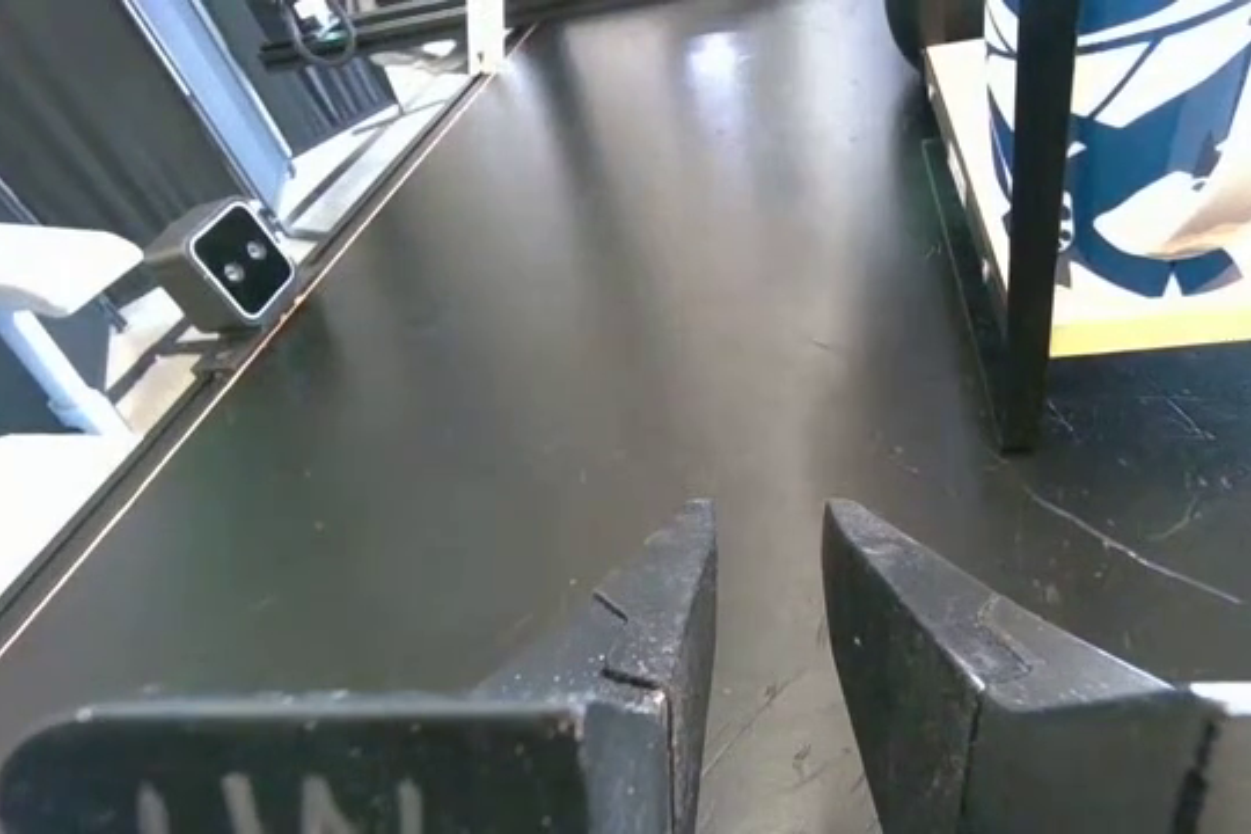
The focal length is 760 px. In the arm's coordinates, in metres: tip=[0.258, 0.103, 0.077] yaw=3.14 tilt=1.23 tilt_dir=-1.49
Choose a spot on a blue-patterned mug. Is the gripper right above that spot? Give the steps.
Blue-patterned mug: at (1147, 128)
Going straight down, the gripper lands at: (849, 787)
Offset right in the picture ≈ 0.081 m
Offset up in the picture ≈ 0.080 m
Picture right, in the arm's axes = (cos(yaw), sin(yaw)) = (cos(3.14), sin(3.14)) = (-1.000, 0.002)
Picture up, in the arm's axes = (-sin(yaw), cos(yaw)) = (-0.002, -1.000)
Move = offset right × picture right + offset up × picture up = 0.081 × (-1.000, 0.002) + 0.080 × (-0.002, -1.000) = (-0.081, -0.080) m
Goal = tip + move = (0.258, 0.103) + (-0.081, -0.080) = (0.177, 0.023) m
Distance to move = √((-0.081)² + (-0.080)²) = 0.114 m
Lined up (within 0.02 m)? 0.114 ≥ 0.02, so no
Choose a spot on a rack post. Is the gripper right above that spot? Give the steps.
Rack post: at (1032, 232)
Going straight down, the gripper lands at: (849, 787)
Offset right in the picture ≈ 0.061 m
Offset up in the picture ≈ 0.085 m
Picture right, in the arm's axes = (cos(yaw), sin(yaw)) = (cos(3.14), sin(3.14)) = (-1.000, 0.002)
Picture up, in the arm's axes = (-sin(yaw), cos(yaw)) = (-0.002, -1.000)
Move = offset right × picture right + offset up × picture up = 0.061 × (-1.000, 0.002) + 0.085 × (-0.002, -1.000) = (-0.061, -0.085) m
Goal = tip + move = (0.258, 0.103) + (-0.061, -0.085) = (0.197, 0.018) m
Distance to move = √((-0.061)² + (-0.085)²) = 0.105 m
Lined up (within 0.02 m)? 0.105 ≥ 0.02, so no
